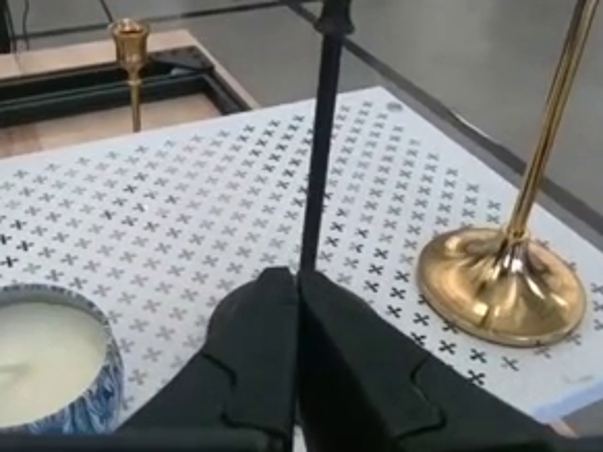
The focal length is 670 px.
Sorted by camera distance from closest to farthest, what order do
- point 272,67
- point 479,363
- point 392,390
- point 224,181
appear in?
point 392,390
point 479,363
point 224,181
point 272,67

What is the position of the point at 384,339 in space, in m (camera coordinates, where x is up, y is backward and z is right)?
(-0.013, -0.080, 0.009)

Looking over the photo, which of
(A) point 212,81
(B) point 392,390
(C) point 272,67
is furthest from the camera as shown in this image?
(C) point 272,67

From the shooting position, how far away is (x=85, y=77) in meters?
0.709

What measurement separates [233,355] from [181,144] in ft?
0.978

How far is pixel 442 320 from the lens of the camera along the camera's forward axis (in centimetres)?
27.7

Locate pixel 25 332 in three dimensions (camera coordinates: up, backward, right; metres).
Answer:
(-0.033, -0.206, -0.086)

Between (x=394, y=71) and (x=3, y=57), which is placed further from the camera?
(x=394, y=71)

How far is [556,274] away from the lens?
0.286 m

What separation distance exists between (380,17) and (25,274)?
3028 mm

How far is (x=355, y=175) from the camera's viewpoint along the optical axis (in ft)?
1.155

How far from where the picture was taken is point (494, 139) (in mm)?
2319

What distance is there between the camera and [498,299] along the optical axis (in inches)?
10.72

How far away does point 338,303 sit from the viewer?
90 millimetres

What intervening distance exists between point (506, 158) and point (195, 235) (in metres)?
2.064

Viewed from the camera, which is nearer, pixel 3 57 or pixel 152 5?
pixel 3 57

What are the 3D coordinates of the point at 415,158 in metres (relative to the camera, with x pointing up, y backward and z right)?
(0.037, -0.369, 0.060)

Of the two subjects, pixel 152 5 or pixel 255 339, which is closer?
pixel 255 339

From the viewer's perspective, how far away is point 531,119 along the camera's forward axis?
245.2cm

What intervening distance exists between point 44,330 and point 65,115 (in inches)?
20.03

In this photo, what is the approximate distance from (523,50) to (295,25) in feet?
3.183

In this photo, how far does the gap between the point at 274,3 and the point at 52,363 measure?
3180 mm

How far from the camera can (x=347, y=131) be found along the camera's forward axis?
38.6 centimetres
